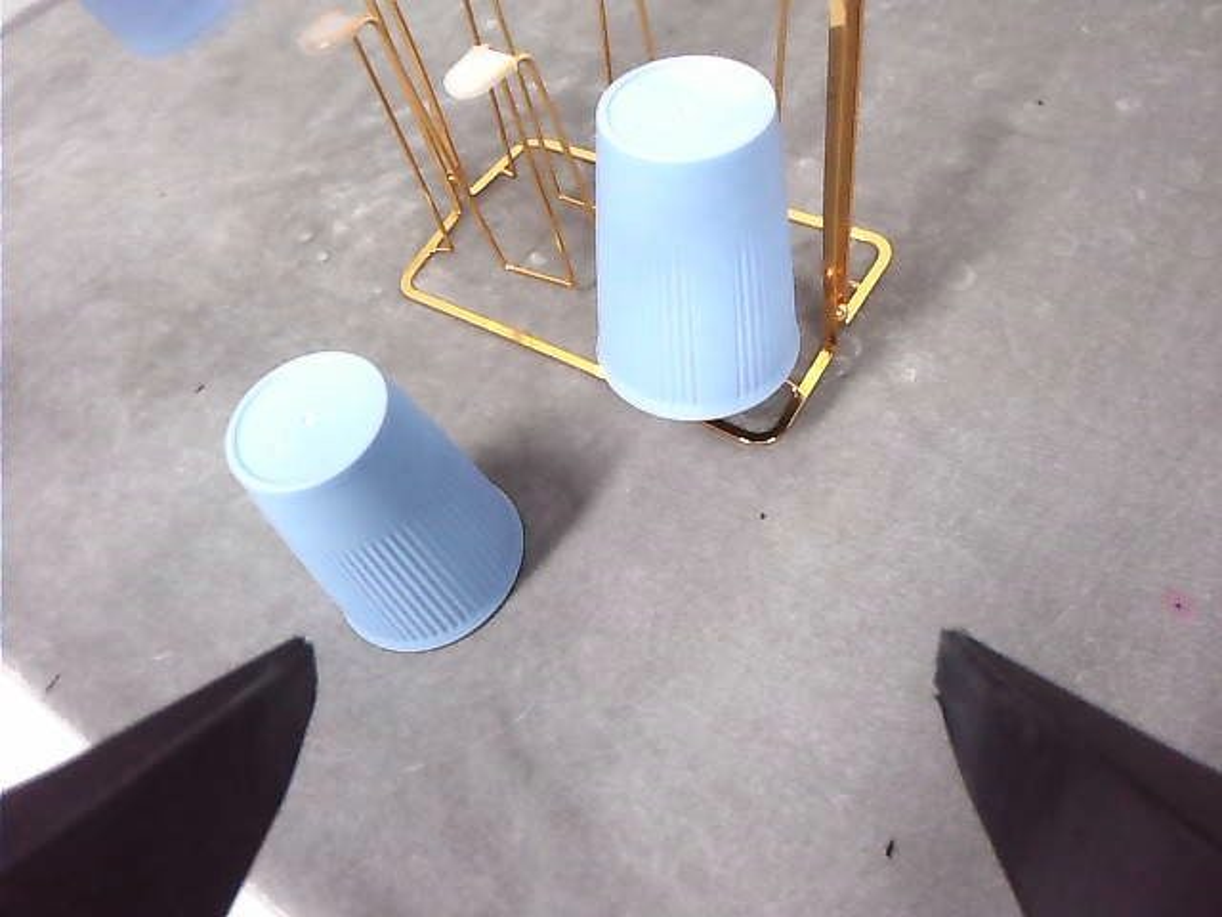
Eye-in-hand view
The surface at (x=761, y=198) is 122 mm above the table.
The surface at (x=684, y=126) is 144 mm above the table.
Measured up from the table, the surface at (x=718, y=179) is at 136 mm.
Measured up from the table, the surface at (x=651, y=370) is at 66 mm.
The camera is 314 mm above the table.
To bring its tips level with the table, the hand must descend 196 mm.
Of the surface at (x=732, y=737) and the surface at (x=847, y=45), the surface at (x=847, y=45) is higher.
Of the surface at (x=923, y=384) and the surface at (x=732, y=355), the surface at (x=923, y=384) is lower.
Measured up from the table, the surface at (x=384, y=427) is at 108 mm.
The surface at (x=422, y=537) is 65 mm above the table.
